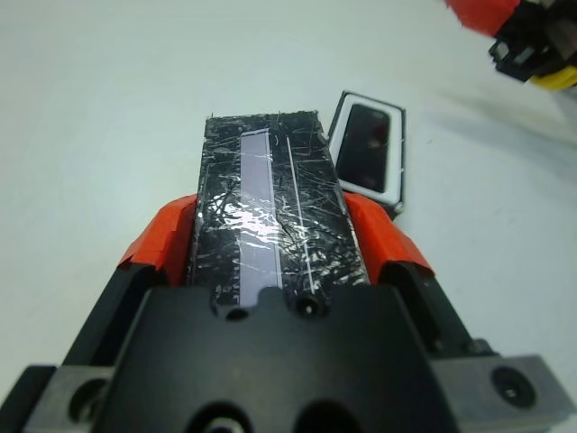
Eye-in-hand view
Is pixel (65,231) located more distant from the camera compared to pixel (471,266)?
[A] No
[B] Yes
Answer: A
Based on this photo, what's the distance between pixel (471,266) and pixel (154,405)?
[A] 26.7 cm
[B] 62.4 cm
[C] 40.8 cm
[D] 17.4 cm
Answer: D
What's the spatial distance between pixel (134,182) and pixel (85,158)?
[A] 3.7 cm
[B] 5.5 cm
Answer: A
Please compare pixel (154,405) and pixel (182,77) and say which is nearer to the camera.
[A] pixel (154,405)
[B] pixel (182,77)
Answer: A
